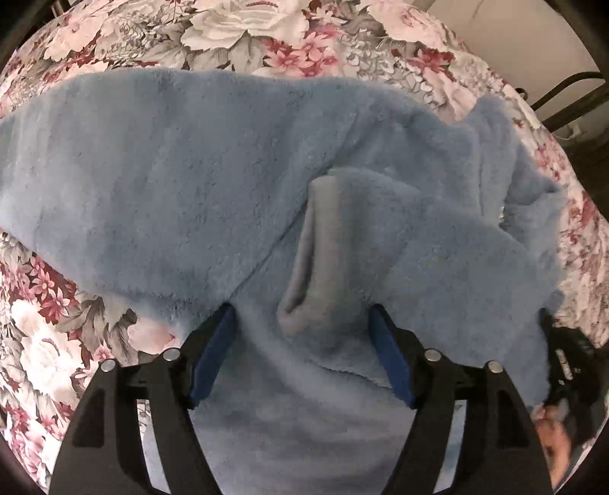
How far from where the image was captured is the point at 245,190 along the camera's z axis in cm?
11.0

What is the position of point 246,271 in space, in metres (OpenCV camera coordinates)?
(-0.027, 0.010, 0.111)

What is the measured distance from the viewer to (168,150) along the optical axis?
0.10 meters

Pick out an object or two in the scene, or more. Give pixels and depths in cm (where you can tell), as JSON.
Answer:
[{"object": "floral bedspread", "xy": [247, 23]}, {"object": "light blue fleece garment", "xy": [171, 171], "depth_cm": 10.3}]

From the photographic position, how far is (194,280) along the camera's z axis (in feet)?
0.35

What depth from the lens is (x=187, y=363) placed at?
0.222 ft

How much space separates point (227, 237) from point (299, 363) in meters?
0.07

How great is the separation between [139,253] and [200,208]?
0.04 metres

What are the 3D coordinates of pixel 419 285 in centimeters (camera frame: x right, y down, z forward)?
(6.4, 1.8, 11.5)

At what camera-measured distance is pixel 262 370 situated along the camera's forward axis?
11.0 centimetres

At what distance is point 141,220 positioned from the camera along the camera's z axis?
10.3 centimetres

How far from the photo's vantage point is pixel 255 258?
0.364ft

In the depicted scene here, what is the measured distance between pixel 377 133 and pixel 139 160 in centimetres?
13.6

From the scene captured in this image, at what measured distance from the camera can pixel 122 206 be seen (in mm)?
98

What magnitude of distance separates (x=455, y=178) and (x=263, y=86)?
13.4 cm
